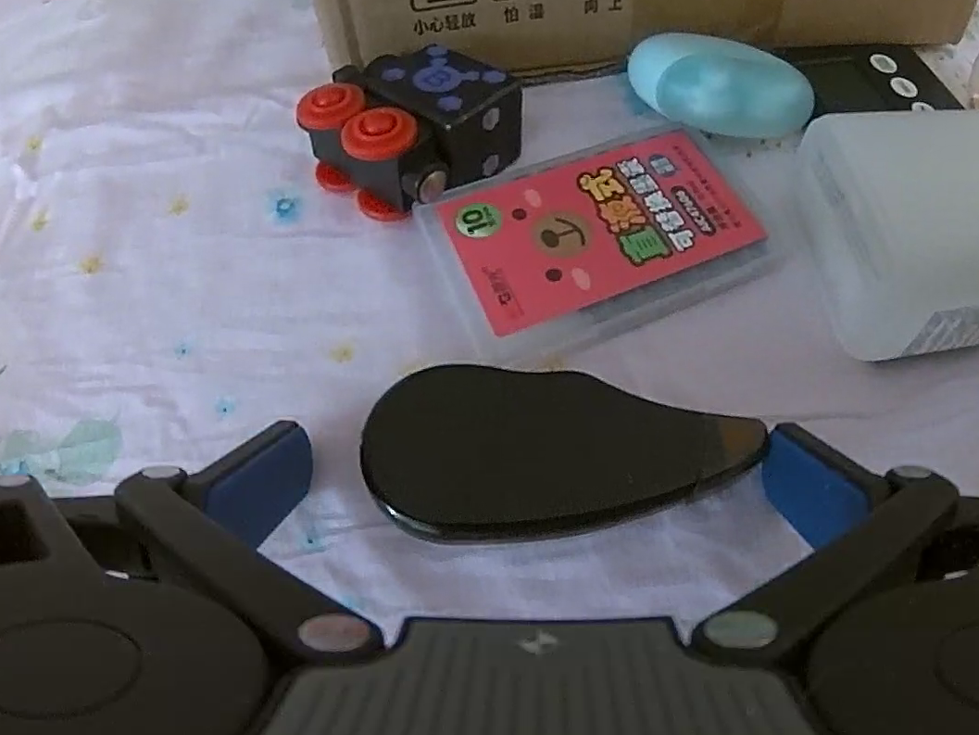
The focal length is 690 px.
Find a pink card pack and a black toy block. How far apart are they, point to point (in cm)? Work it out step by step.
Pink card pack: at (602, 247), depth: about 17.3 cm
Black toy block: at (407, 126), depth: about 17.1 cm
Difference in the image plane: about 5.8 cm
Depth difference = 17.3 - 17.1 = 0.2 cm
Distance = sqrt(difference in the image plane^2 + depth difference^2) = sqrt(5.8^2 + 0.2^2) = 5.8 cm
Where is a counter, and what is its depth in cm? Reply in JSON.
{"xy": [83, 163], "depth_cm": 20.2}
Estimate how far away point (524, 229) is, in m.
0.176
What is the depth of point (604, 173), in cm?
18.8
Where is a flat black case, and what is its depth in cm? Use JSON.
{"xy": [546, 460], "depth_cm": 13.6}
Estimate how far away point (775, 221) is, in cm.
19.0
